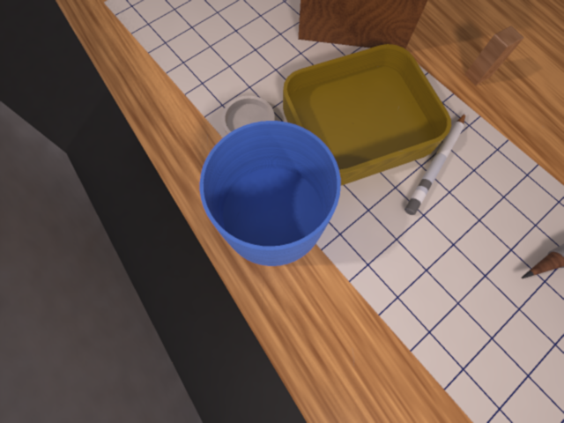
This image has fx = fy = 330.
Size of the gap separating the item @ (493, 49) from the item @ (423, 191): 4.3 cm
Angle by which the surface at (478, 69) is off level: 90 deg
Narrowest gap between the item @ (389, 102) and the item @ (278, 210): 0.5 cm
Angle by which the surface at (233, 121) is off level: 1 deg
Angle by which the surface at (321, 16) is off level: 90 deg
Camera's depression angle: 71 deg
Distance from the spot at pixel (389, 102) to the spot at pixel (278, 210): 16.1 cm
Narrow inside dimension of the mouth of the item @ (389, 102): 10.9 cm
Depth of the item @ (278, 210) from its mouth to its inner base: 7.0 cm
